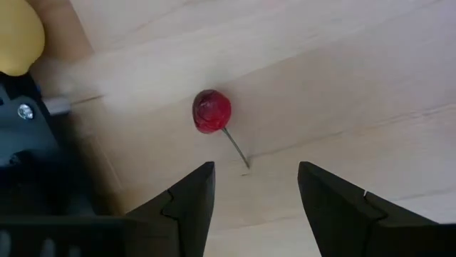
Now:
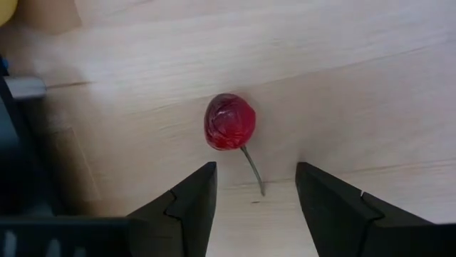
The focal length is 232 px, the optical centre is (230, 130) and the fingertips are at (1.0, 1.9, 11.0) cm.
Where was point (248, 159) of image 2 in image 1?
[229, 138]
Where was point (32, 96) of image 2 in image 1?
[62, 111]
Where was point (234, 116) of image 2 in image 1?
[212, 106]
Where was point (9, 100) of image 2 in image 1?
[47, 115]
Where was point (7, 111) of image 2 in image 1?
[48, 125]
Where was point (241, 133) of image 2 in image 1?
[219, 118]
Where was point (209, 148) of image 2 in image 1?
[199, 133]
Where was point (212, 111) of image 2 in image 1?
[196, 104]
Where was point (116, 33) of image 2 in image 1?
[122, 55]
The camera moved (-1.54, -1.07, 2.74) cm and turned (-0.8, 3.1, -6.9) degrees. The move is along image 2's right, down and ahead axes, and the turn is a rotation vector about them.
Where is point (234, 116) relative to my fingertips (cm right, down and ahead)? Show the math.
Same point in image 1: (212, 106)
Lens distortion: small
Corrected for the turn = (212, 106) rotated by (0.8, -3.1, 6.9) degrees = (203, 100)
Shift in x = 203 - 234 = -31 px
Pixels from centre = 203 - 230 = -27 px
Depth = (focal length · move right - pixels from centre · move ahead) / shift = (232 · (-1.54) - (-27) · 2.74) / (-31) = (-357.28 - (-73.98)) / (-31) = -283.3 / (-31) = 9.1 cm
Right of the camera = (x - centre x) · depth / focal length = (234 - 230) · 9.1 / 232 = 0.2 cm
Down from the camera = (y - centre y) · depth / focal length = (116 - 130) · 9.1 / 232 = -0.5 cm
From the fingertips = (right, down, depth) - fingertips = (0.2, -0.5, 9.1) - (1.0, 1.9, 11.0) = (-0.8, -2.4, -1.9) cm
Between the fingers? no
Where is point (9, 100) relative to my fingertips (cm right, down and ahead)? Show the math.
Same point in image 1: (47, 115)
Lens distortion: small
Corrected for the turn = (47, 115) rotated by (0.8, -3.1, 6.9) degrees = (29, 87)
Shift in x = 29 - 9 = 20 px
Pixels from centre = 29 - 230 = -201 px
Depth = (focal length · move right - pixels from centre · move ahead) / shift = (232 · (-1.54) - (-201) · 2.74) / 20 = (-357.28 - (-550.74)) / 20 = 193.46 / 20 = 9.7 cm
Right of the camera ≈ -9.4 cm
Down from the camera ≈ -1.3 cm
From the fingertips = (right, down, depth) - fingertips = (-9.4, -1.3, 9.7) - (1.0, 1.9, 11.0) = (-10.4, -3.2, -1.3) cm
Between the fingers? no
